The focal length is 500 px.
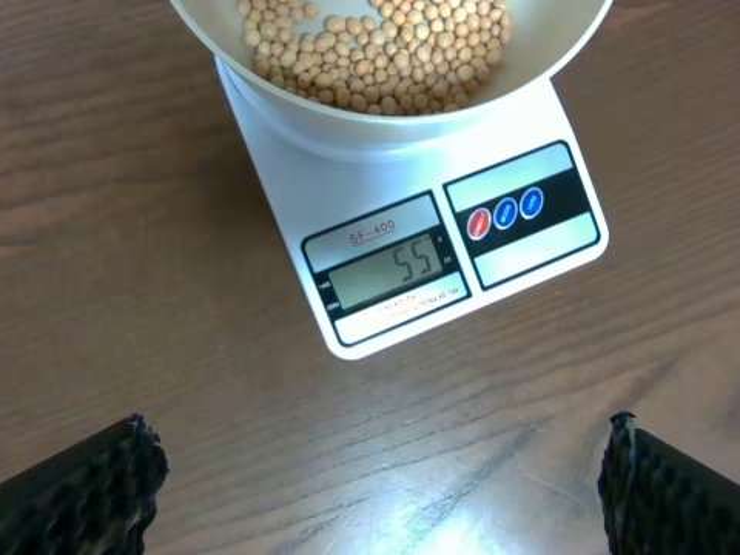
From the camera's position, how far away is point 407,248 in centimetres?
24.3

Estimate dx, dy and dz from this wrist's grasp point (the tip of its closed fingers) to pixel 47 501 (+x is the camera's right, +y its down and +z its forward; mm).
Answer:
(-48, -2, -24)

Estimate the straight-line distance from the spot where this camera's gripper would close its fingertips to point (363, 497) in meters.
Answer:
0.174

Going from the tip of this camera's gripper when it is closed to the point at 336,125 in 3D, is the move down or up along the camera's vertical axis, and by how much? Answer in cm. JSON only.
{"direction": "up", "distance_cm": 8.6}

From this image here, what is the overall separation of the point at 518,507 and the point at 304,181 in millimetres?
197

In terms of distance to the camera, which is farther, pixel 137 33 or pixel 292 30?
pixel 137 33

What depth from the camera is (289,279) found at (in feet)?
0.846

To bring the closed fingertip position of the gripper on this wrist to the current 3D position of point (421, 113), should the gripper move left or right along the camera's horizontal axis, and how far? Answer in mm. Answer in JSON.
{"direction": "right", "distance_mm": 21}

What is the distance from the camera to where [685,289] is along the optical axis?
26.8 cm

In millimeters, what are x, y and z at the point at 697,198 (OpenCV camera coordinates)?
(184, -45, 273)

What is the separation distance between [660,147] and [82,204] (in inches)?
12.25

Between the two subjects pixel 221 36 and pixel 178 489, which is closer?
pixel 221 36

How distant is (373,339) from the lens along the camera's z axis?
241mm

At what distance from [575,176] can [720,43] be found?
0.135 metres

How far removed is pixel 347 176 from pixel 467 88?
6.8 cm

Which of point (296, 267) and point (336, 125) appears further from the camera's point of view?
point (296, 267)

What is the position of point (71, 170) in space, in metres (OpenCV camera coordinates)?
(-0.151, -0.054, 0.256)

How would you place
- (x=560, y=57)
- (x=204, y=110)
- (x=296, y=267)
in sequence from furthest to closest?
(x=204, y=110) → (x=296, y=267) → (x=560, y=57)

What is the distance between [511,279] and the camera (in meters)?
0.248

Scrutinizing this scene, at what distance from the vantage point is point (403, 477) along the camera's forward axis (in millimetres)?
253

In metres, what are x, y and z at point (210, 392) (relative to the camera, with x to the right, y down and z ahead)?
(-0.079, 0.057, 0.252)

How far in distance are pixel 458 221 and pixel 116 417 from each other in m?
0.194

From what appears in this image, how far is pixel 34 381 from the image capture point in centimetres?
24.8

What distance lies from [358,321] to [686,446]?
0.621ft

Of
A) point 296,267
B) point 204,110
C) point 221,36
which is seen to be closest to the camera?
point 221,36

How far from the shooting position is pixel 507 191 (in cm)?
24.7

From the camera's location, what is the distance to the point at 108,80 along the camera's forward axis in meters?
0.261
